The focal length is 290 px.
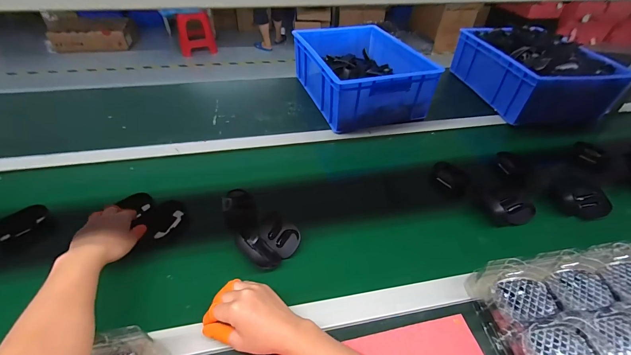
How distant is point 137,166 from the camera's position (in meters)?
0.663

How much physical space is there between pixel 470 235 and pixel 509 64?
524 millimetres

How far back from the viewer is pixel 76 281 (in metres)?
0.336

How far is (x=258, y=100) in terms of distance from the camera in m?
0.900

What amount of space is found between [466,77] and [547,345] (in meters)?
0.869

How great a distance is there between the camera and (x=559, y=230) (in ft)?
1.991

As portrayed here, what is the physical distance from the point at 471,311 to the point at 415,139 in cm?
48.6

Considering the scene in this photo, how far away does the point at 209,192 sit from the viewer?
0.581 meters

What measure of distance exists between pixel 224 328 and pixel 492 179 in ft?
2.047

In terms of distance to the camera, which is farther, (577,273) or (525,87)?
(525,87)

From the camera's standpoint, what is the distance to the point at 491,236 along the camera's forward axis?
0.650 metres

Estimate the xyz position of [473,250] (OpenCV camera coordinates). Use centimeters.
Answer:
(35.8, 16.6, 65.9)

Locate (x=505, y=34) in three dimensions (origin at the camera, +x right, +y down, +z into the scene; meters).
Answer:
(0.597, -0.448, 0.914)

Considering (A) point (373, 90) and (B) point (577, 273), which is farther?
(A) point (373, 90)

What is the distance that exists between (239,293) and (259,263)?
0.081 metres

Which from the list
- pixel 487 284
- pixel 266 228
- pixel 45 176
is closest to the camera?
pixel 487 284

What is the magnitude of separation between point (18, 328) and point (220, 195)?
33.2 cm

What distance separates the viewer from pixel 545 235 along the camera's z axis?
2.032 ft

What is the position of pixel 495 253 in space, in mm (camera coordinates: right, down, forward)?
(400, 168, 646)

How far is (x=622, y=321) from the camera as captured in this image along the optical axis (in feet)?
1.344

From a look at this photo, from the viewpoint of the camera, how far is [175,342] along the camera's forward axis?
39.2 centimetres

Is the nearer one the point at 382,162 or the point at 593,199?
the point at 593,199

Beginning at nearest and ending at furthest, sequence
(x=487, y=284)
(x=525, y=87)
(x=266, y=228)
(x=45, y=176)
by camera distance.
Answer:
(x=487, y=284) < (x=266, y=228) < (x=45, y=176) < (x=525, y=87)
